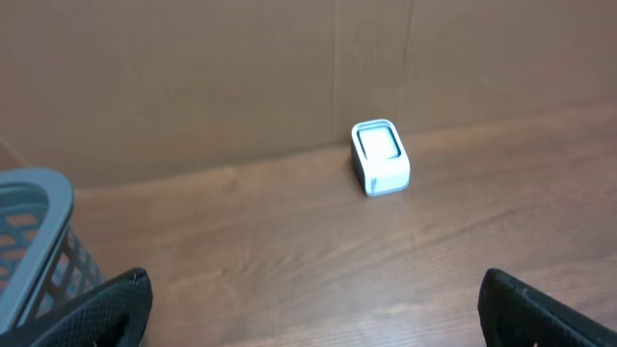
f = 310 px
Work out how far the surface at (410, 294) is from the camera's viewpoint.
Roughly 466 mm
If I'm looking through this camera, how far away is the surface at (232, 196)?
Roughly 625 mm
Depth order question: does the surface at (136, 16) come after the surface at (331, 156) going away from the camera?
No
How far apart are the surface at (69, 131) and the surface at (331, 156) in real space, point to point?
Roughly 512 mm
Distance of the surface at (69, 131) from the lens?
Roughly 582 mm
